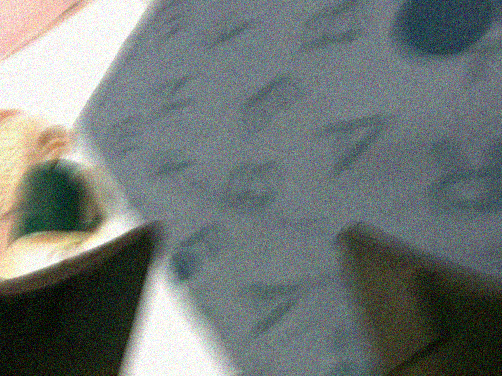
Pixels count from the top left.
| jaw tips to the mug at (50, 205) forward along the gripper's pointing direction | 17 cm |
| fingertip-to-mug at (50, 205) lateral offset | Left by 27 cm |
